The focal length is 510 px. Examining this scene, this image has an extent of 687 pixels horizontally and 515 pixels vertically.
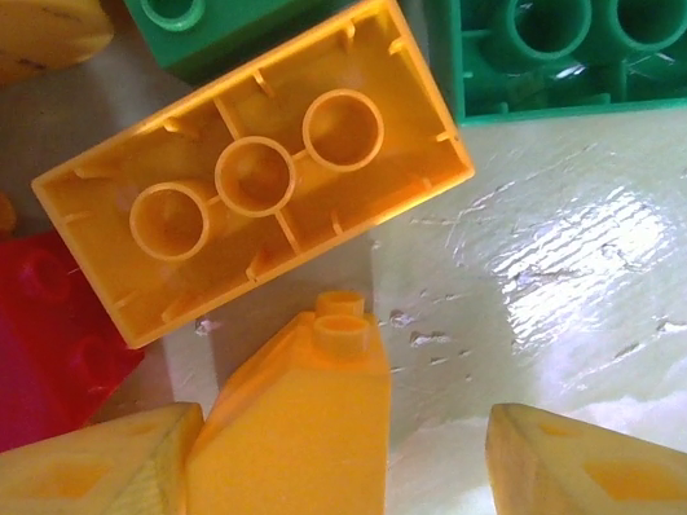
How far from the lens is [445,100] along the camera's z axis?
85 millimetres

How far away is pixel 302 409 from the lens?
0.255 feet

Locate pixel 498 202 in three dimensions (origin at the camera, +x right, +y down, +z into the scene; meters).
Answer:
(0.032, -0.011, 0.104)

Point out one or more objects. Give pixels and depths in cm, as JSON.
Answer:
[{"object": "red brick", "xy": [3, 342], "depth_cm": 7.5}, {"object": "small orange-yellow sloped lego", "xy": [294, 445], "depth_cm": 7.8}, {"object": "upturned orange-yellow brick", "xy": [256, 174], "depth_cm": 8.8}]

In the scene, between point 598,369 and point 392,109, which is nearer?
point 392,109

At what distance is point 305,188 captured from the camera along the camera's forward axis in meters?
0.091

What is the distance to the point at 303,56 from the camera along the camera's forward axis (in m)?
0.081

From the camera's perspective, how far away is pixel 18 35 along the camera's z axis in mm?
77

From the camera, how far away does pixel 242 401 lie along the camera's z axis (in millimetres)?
82

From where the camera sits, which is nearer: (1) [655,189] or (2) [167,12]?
(2) [167,12]

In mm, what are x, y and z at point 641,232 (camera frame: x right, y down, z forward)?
(62, -5, 106)

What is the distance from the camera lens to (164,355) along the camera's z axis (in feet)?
0.357

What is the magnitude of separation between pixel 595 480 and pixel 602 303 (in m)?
0.052

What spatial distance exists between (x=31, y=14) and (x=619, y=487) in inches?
4.26

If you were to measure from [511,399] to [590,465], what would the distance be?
4.2 cm

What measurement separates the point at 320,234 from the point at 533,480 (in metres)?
0.050

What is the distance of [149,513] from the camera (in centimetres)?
7.0
